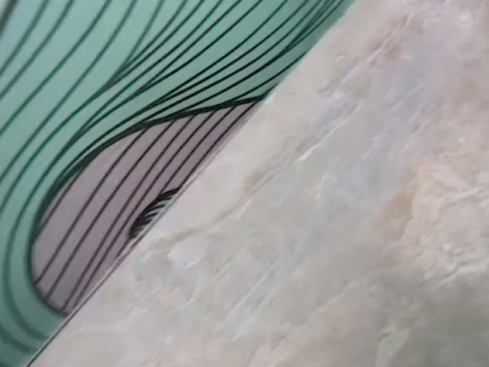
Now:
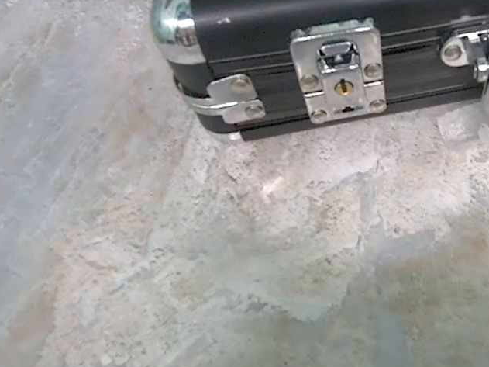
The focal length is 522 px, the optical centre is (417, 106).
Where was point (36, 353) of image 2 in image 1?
[401, 230]
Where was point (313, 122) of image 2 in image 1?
out of view
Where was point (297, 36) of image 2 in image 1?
out of view
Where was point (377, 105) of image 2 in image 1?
out of view
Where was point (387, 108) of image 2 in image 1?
out of view
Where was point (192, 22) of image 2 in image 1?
out of view
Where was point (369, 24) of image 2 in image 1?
out of view
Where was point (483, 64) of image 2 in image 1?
out of view
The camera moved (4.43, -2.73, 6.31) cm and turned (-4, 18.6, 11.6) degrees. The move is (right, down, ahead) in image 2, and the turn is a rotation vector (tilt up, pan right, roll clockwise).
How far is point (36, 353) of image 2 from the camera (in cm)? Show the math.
Same point in image 1: (401, 230)
Lens distortion: small, but non-square pixels can throw off triangulation
Estimated depth ≈ 16.0 cm
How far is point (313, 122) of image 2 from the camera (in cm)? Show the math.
Same point in image 1: out of view, so can't triangulate
Estimated depth ≈ 18.5 cm
